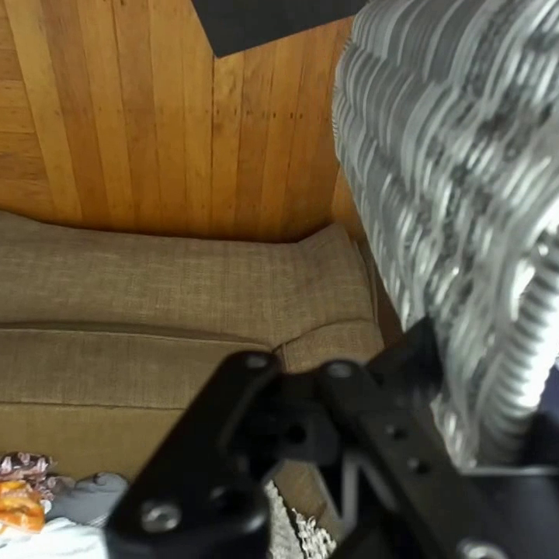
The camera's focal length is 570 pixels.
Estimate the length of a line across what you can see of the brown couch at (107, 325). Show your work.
Real size ≈ 45.1 cm
Edge pixels: (106, 233), (109, 470)
Size in pixels = √((109 − 106)² + (470 − 233)²) = 237 px
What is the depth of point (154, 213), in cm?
118.9
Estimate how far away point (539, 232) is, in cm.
11.4
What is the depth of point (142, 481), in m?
0.091
